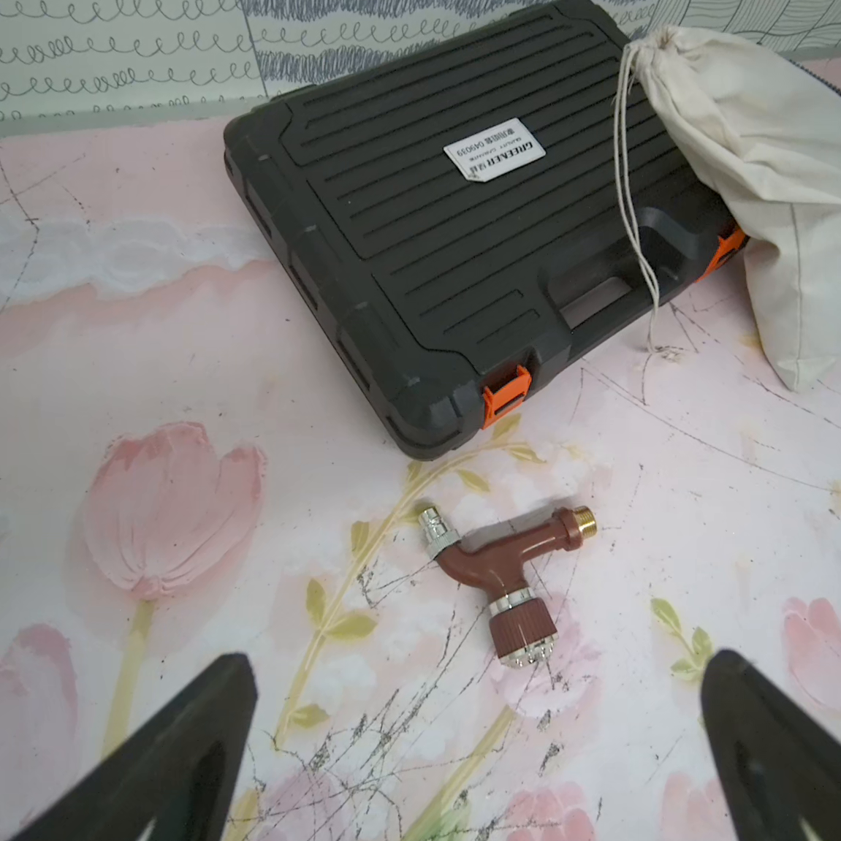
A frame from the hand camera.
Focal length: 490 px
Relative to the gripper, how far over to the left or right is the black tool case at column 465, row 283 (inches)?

0.3 inches to the left

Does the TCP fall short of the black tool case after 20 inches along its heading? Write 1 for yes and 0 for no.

0

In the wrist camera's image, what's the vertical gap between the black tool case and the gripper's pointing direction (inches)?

0.3 inches up

